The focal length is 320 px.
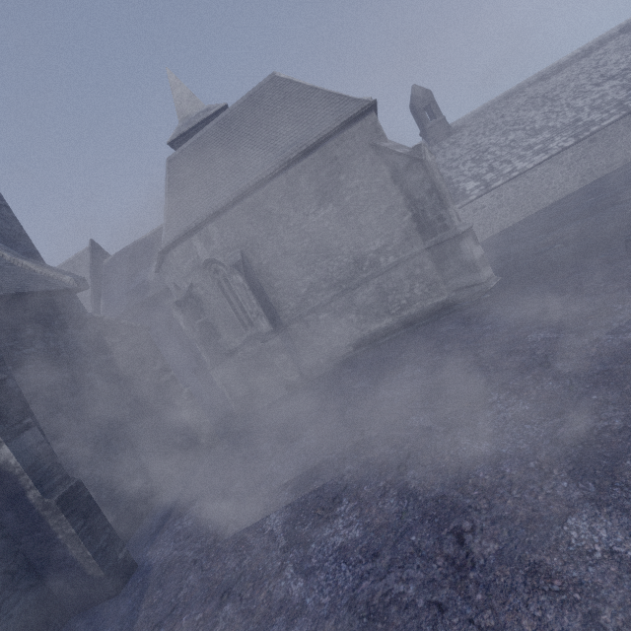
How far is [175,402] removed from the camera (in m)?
10.9

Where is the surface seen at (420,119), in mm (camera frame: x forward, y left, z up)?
(26125, -8695, 16206)

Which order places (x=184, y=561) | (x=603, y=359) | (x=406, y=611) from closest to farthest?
(x=406, y=611) → (x=603, y=359) → (x=184, y=561)

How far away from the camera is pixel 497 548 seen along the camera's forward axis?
11.3 ft

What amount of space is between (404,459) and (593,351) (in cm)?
383

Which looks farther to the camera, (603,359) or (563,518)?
(603,359)

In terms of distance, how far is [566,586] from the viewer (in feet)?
9.35

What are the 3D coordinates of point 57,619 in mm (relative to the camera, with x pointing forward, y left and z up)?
(6094, 4980, -5875)

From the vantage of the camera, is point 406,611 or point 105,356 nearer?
point 406,611

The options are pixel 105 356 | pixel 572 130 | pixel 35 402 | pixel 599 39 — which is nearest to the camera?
pixel 35 402

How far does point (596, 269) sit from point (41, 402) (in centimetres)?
1473

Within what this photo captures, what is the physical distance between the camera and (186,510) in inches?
313

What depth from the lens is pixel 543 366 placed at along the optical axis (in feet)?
19.3

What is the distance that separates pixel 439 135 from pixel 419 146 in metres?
19.7

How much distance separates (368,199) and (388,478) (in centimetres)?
940

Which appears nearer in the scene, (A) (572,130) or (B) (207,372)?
(B) (207,372)

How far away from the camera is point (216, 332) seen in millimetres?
13875

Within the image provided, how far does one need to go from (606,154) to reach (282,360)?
25.3 m

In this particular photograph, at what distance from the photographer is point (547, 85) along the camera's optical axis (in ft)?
81.1

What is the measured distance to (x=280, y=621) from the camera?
3945 millimetres

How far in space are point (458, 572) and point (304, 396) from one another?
8.07 meters

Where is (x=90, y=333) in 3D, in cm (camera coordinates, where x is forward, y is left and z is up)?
(1001, 715, -58)

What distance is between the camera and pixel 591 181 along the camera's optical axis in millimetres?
21000
